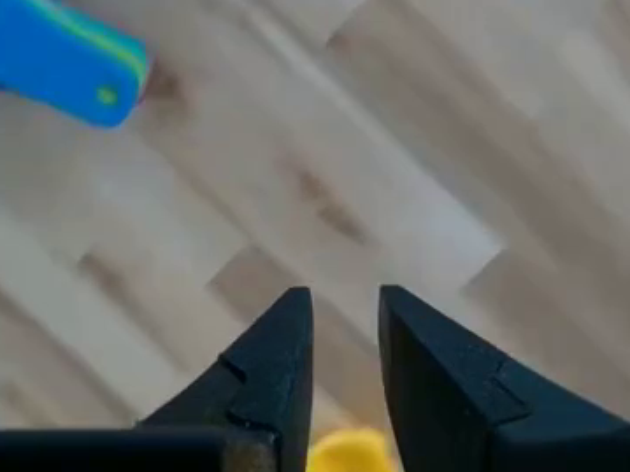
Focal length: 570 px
<question>Looking at this photo, is the spot at (334, 34) farther from the camera than the spot at (469, 383)? Return a boolean.</question>
<answer>True</answer>
<question>Can you tell how far the spot at (55, 299) is from the camera?</question>
<answer>Around 33.3 cm.</answer>
<question>Any idea how far the spot at (307, 60) is from the spot at (55, 299)?</question>
<answer>Around 20.2 cm.</answer>
<question>Camera distance of the spot at (523, 179)?</question>
<answer>Around 30.3 cm.</answer>
<question>does the spot at (462, 197) exceed 20 cm in distance from the camera
Return a boolean.</question>
<answer>True</answer>
<question>Need depth of the spot at (307, 60) from the camera.</question>
<answer>Around 29.7 cm.</answer>
<question>What's the distance between the spot at (334, 34) and the spot at (169, 141)?</question>
<answer>Around 10.6 cm.</answer>
<question>From the spot at (469, 383), how far is the spot at (523, 179)?</question>
<answer>Around 25.6 cm.</answer>
